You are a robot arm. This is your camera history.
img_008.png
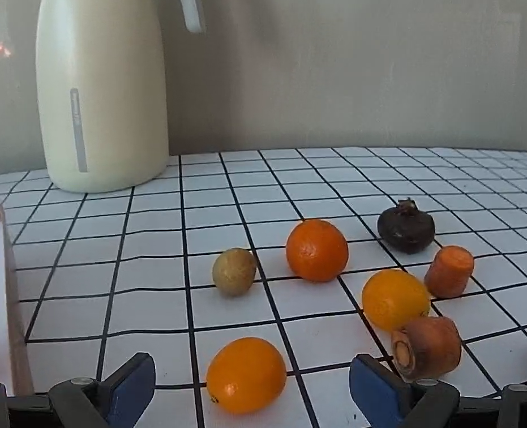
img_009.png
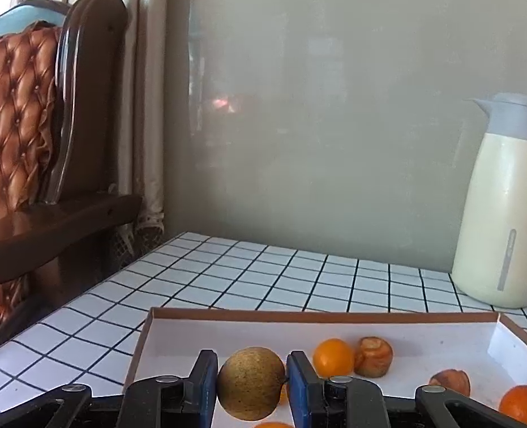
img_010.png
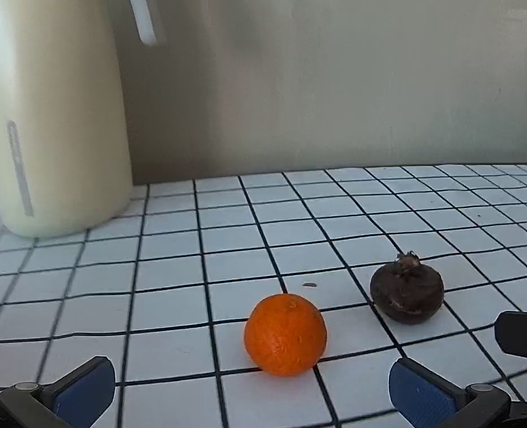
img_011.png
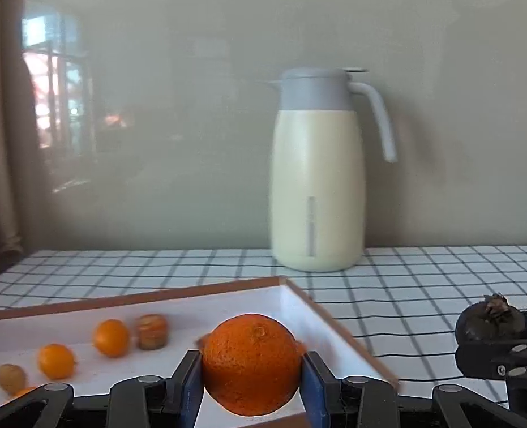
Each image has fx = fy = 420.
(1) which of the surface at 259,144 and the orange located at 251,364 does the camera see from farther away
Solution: The surface at 259,144.
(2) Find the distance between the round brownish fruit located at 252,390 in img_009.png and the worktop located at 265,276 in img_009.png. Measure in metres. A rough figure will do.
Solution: Approx. 0.42 metres.
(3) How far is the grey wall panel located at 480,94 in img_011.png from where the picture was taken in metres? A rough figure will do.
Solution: Approx. 0.65 metres.
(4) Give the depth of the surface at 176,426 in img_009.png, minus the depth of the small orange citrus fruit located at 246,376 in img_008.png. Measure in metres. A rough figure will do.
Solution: -0.07 metres.
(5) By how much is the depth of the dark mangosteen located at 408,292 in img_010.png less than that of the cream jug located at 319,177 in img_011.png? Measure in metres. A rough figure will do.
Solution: 0.33 metres.
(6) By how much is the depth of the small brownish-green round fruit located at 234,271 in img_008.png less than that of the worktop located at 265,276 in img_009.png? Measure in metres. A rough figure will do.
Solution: 0.31 metres.
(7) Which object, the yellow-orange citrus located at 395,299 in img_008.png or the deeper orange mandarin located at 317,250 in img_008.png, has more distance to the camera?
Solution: The deeper orange mandarin.
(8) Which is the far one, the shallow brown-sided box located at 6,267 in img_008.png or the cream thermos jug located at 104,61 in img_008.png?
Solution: The cream thermos jug.
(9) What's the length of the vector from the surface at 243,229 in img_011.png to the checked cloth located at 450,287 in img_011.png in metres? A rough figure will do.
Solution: Approx. 0.35 metres.
